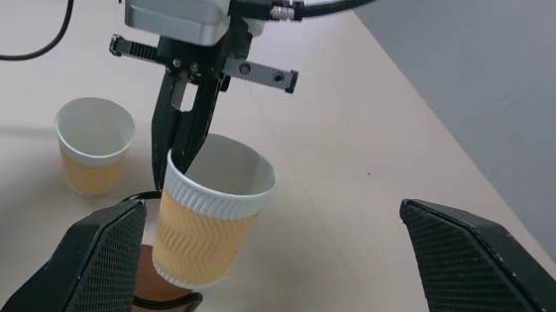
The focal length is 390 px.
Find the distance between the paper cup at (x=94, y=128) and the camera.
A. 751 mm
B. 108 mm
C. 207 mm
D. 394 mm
D. 394 mm

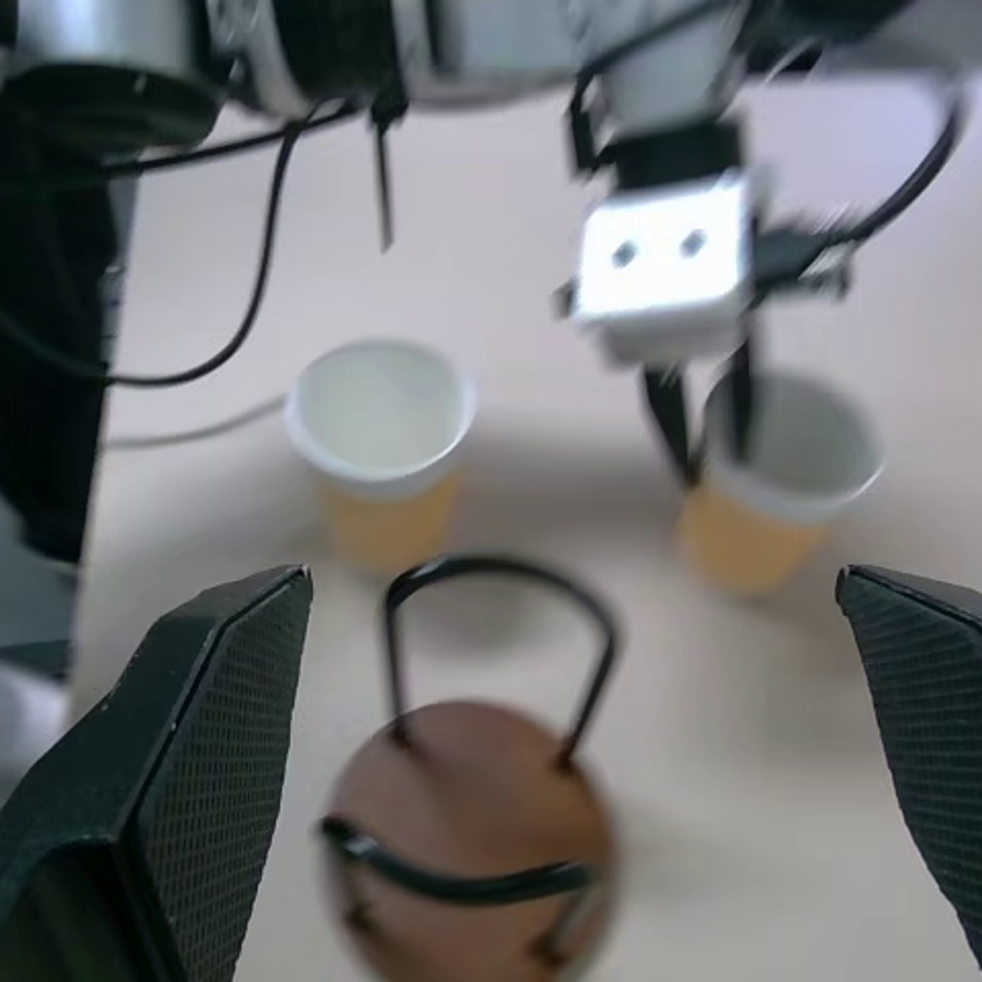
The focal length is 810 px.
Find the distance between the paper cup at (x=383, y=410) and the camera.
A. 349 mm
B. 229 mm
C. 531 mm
A. 349 mm

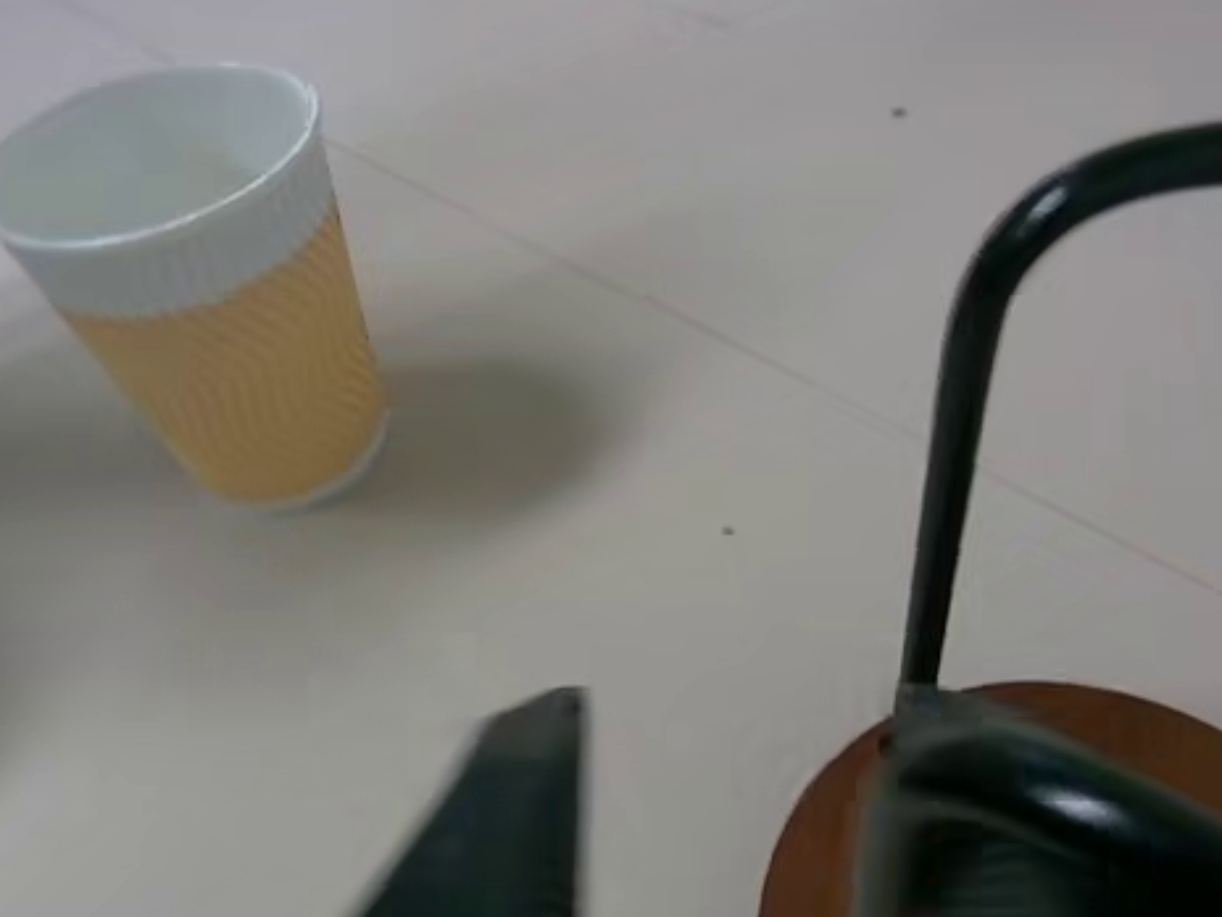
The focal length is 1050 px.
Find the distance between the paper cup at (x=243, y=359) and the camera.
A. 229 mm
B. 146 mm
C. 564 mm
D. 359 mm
A. 229 mm

